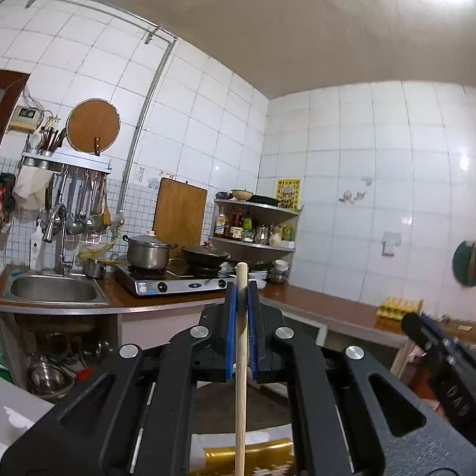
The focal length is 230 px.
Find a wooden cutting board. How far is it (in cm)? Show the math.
Position in the image: (179, 212)
Opposite edges: (174, 246), (185, 183)
Size in the image = √((185 - 174)² + (246 - 183)²) = 64 px
Actual size ≈ 48.1 cm
Distance = focal length · actual size / size in the image = 230 · 48.1 / 64 = 172.9 cm
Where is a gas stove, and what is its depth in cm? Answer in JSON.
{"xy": [174, 284], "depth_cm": 111.9}
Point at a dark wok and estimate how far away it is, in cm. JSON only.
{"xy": [205, 255], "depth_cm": 137.5}
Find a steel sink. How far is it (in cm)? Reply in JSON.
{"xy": [54, 289], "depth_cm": 75.9}
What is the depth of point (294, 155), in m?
2.063
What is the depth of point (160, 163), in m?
1.507
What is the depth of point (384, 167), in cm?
149.1
